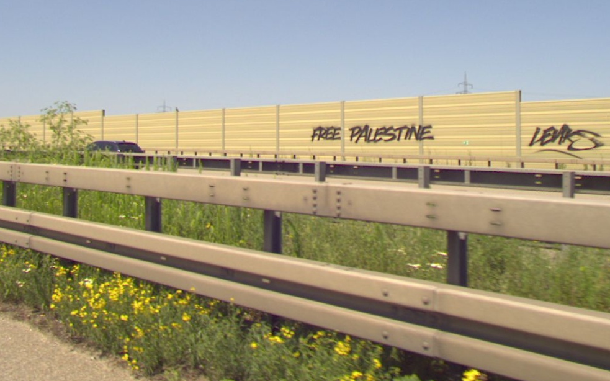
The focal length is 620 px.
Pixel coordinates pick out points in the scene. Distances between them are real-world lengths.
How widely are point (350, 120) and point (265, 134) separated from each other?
6.57m

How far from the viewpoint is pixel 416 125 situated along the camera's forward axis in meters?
31.1

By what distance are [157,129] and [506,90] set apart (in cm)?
2676

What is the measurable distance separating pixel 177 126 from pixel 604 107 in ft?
93.1

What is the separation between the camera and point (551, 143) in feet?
87.9

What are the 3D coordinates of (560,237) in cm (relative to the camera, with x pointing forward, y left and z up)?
(263, -107, -18)

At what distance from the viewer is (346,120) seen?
3398cm

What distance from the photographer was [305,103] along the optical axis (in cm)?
3585

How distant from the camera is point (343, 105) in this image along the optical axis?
1342 inches

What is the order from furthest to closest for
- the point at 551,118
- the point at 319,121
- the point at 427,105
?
the point at 319,121
the point at 427,105
the point at 551,118

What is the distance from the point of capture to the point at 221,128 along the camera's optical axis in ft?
134

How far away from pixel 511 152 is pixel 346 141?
9304 mm

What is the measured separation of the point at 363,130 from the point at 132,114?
21981 mm

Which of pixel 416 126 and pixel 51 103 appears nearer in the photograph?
pixel 51 103

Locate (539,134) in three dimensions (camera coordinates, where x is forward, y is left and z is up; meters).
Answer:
(27.15, -10.29, 2.42)

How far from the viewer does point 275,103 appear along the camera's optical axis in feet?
123

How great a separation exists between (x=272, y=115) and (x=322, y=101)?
13.2ft

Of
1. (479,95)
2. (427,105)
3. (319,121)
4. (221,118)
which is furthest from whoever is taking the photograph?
(221,118)

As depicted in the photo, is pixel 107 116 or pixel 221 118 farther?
pixel 107 116

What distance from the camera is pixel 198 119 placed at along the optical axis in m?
42.4

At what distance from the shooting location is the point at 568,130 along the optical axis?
2627 centimetres

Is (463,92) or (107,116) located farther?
(107,116)

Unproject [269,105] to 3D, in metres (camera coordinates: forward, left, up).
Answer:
(37.83, 2.22, 5.10)
